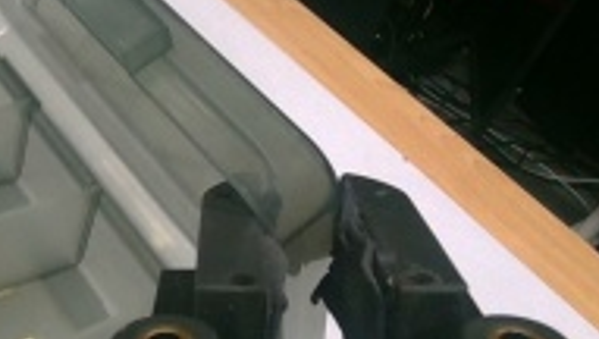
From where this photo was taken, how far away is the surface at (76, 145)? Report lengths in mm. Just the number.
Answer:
239
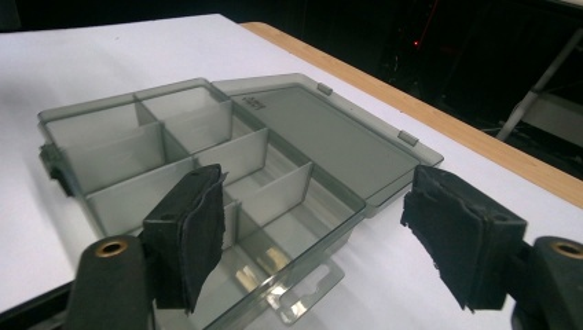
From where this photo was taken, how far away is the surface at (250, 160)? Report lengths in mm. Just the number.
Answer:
239
